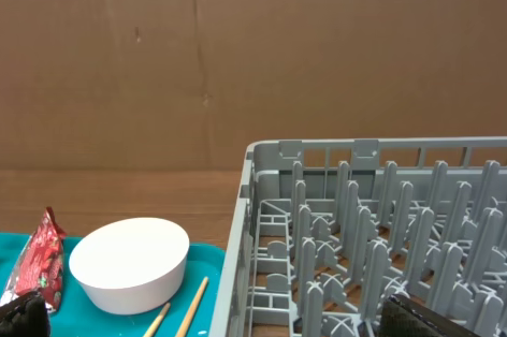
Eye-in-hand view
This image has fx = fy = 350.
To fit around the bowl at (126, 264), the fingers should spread 0.11 meters.
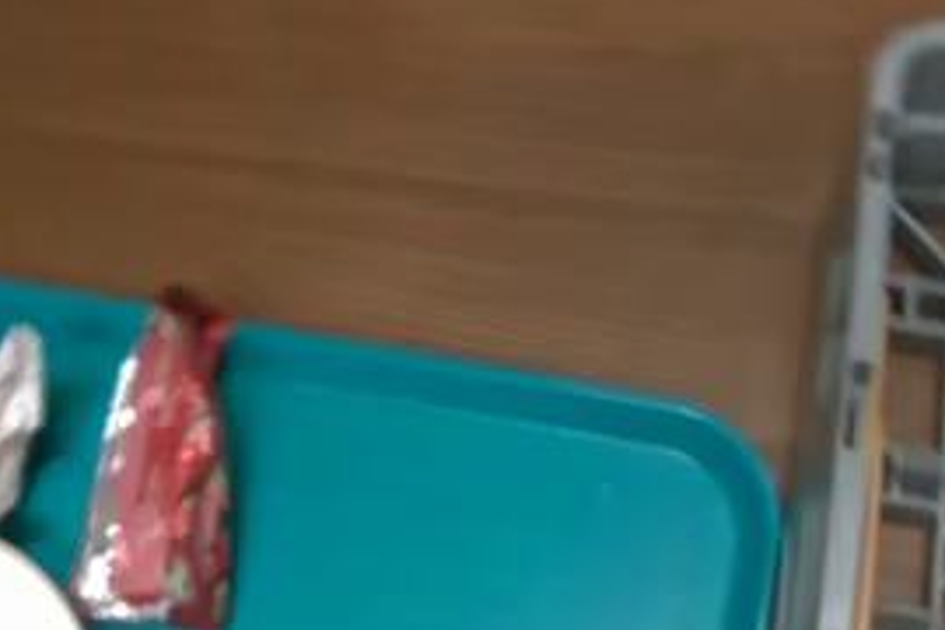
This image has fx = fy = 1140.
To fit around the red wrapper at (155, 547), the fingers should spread 0.05 meters.
